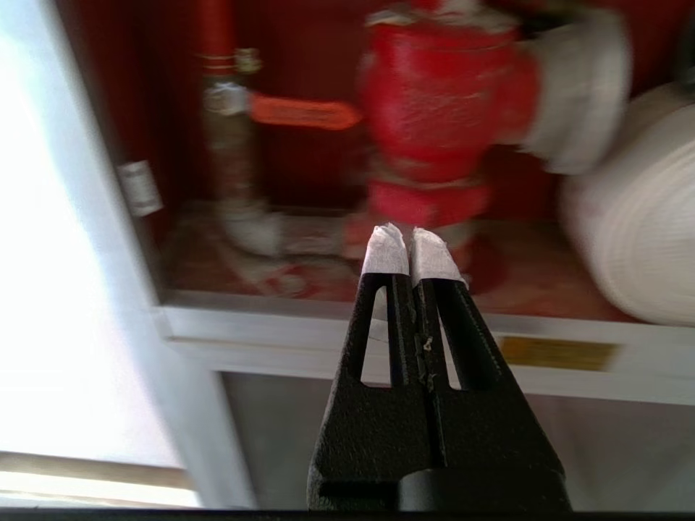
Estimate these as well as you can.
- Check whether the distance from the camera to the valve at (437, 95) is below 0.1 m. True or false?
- False.
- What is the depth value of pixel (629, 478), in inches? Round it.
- 19 in.
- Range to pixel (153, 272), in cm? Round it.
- 37 cm.
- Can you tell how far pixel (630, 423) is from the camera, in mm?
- 417 mm.
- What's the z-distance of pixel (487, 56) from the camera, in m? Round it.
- 0.28 m.
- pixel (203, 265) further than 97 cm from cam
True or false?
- False.
